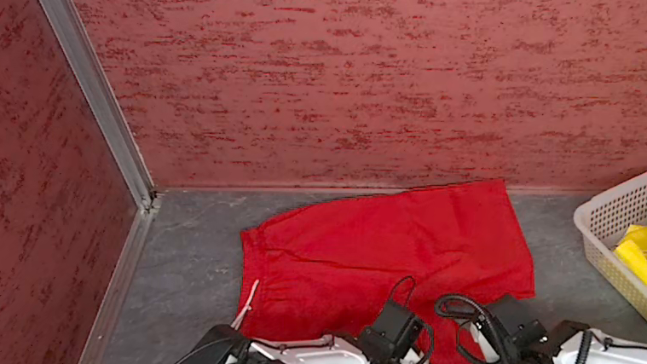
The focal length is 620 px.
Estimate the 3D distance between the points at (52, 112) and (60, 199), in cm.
13.4
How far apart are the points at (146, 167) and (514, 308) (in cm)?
83.0
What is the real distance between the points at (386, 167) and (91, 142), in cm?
53.3
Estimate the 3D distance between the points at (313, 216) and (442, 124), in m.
0.295
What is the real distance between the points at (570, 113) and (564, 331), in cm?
54.9
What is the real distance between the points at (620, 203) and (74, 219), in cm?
94.5
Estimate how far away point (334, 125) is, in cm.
115.1
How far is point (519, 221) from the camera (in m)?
1.196
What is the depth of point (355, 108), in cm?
112.0
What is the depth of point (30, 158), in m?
0.912
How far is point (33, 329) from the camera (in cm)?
91.3
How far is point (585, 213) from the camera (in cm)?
108.4
